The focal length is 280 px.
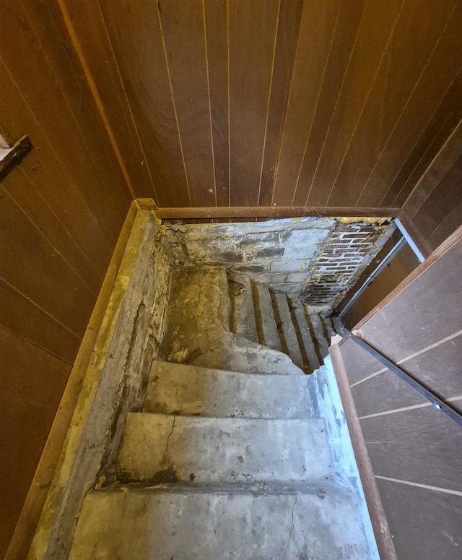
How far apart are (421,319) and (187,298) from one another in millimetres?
2075

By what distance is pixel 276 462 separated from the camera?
151cm

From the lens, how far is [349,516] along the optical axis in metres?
1.25

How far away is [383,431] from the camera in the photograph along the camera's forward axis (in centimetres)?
103

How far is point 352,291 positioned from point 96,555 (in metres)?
3.11

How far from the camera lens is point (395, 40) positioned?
1212 mm

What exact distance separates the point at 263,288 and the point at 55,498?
8.08 ft

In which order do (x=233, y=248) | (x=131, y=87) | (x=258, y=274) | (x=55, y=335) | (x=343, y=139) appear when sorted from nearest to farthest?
1. (x=55, y=335)
2. (x=131, y=87)
3. (x=343, y=139)
4. (x=233, y=248)
5. (x=258, y=274)

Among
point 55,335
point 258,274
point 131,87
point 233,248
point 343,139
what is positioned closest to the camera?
point 55,335

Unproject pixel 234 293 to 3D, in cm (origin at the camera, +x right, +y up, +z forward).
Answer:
(4, -15, 296)

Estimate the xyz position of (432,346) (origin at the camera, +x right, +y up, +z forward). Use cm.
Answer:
(57, -19, 78)

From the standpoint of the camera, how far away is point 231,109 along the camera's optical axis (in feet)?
4.74

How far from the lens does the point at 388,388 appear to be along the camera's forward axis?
999mm

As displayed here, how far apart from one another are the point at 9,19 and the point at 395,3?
1417mm

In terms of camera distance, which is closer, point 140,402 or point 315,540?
point 315,540

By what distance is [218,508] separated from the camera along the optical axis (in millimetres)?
1236

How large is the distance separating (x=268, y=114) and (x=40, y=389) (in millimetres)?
1623

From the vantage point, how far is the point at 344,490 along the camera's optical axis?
1333 millimetres

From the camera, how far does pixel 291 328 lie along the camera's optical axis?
317 centimetres

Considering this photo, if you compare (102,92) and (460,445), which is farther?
(102,92)

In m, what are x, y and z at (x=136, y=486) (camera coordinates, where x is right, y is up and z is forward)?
(-0.45, -1.00, 1.34)

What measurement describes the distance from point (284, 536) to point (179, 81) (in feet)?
6.96

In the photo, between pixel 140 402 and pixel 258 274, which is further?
pixel 258 274
